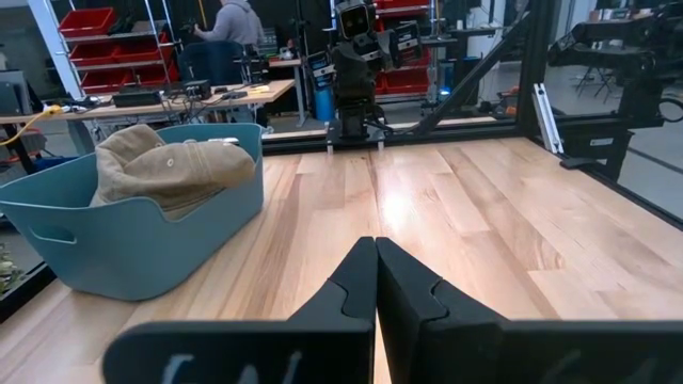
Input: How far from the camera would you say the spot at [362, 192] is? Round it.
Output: 54 cm.
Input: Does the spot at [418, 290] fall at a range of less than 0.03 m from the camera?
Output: no
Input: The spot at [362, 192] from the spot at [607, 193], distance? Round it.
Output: Estimated: 35 cm.
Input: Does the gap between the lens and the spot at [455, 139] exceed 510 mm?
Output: yes
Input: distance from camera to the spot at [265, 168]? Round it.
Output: It's roughly 69 cm from the lens.
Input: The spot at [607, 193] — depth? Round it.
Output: Roughly 48 cm from the viewpoint.
